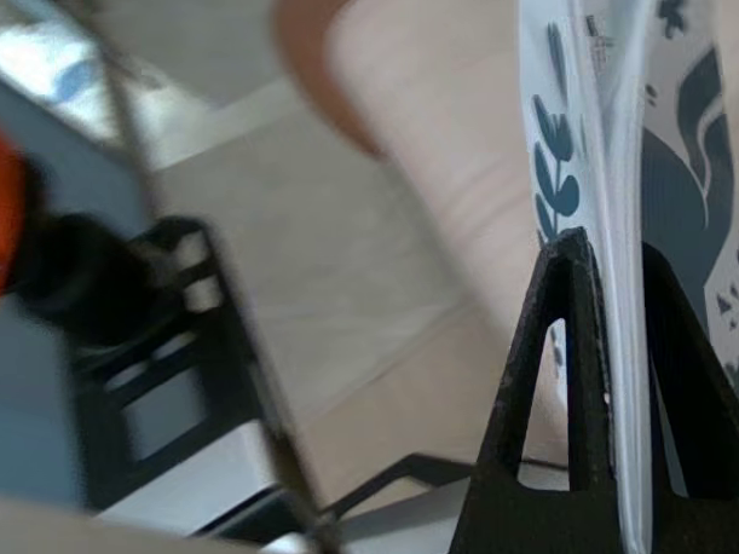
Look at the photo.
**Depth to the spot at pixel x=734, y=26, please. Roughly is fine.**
I'd estimate 30cm.

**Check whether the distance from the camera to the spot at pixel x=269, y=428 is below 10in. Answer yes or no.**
No.

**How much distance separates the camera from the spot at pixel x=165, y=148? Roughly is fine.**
Roughly 200cm from the viewpoint.

